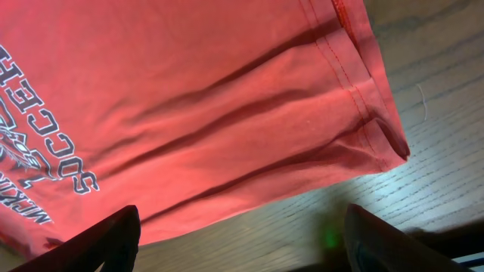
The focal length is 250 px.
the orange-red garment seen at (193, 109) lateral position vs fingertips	left 4.5 centimetres
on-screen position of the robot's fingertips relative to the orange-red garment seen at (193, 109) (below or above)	below
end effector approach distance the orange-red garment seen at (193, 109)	15.2 centimetres
